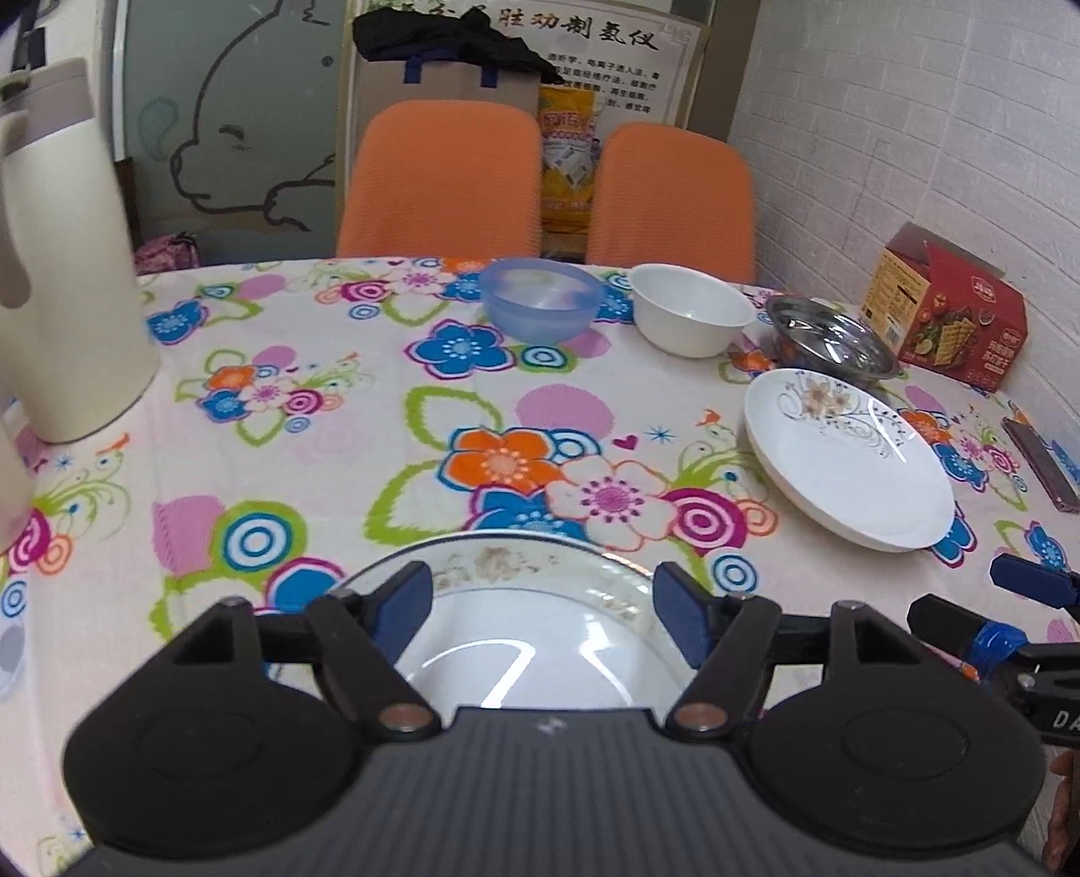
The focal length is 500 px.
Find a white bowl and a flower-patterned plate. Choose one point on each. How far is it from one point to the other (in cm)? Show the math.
White bowl: at (703, 324), depth ≈ 35.8 cm
Flower-patterned plate: at (845, 458), depth ≈ 33.5 cm
Difference across the image ≈ 14.7 cm
Depth difference = 35.8 - 33.5 = 2.3 cm
Distance = √(difference across the image² + depth difference²) = √(14.7² + 2.3²) = 14.9 cm
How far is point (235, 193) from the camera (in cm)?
110.4
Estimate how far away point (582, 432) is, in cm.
31.4
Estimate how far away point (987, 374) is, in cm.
50.2
